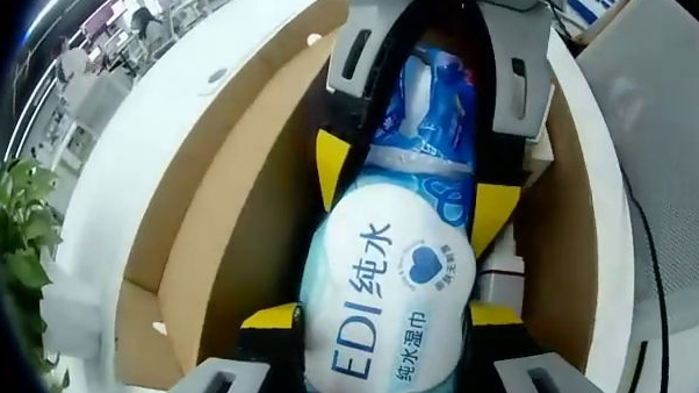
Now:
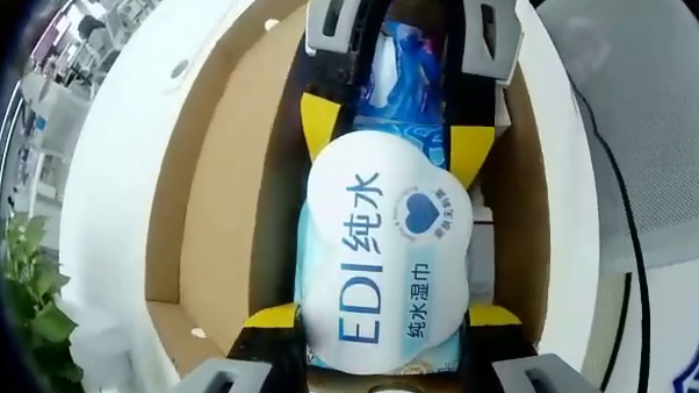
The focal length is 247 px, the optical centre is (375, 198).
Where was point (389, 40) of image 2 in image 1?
[427, 68]
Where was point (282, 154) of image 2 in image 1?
[290, 155]
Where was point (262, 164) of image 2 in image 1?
[264, 158]
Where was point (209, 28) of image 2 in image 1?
[256, 41]
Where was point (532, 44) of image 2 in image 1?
[573, 93]
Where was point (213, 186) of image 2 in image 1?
[216, 183]
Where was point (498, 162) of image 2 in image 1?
[536, 205]
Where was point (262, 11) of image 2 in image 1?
[306, 25]
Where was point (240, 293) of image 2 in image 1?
[202, 296]
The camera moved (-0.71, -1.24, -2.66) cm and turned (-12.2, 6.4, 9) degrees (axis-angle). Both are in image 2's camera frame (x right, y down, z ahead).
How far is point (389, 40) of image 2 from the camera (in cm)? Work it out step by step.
In image 1: (427, 68)
Lens distortion: too large to triangulate
Depth by eye ≈ 17.3 cm
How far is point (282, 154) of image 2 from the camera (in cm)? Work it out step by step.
In image 1: (290, 155)
Lens distortion: small
With the camera's turn undone = (290, 155) rotated by (12.2, -6.4, -9) degrees = (241, 112)
Parallax in y = 112 − 154 = -42 px
Pixels from centre = 112 − 198 = -86 px
Depth = (focal length × move down − pixels from centre × move ahead) ÷ parallax = (247 × (-1.24) − (-86) × (-2.66)) ÷ (-42) = (-306.28 − 228.76) ÷ (-42) = -535.04 ÷ (-42) = 12.7 cm
